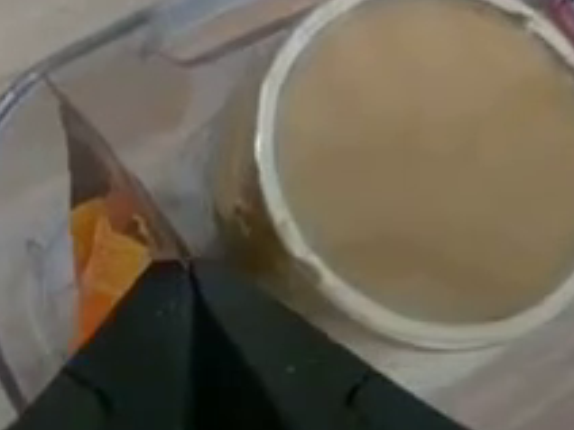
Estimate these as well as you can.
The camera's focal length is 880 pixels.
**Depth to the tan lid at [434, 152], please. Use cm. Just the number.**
12.8

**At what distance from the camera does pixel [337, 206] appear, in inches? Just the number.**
4.8

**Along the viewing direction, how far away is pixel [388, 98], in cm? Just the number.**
12.8

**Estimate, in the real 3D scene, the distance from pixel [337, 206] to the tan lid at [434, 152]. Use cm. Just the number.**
1.7

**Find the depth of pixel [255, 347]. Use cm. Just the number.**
8.2

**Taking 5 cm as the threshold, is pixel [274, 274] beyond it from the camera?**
Yes.

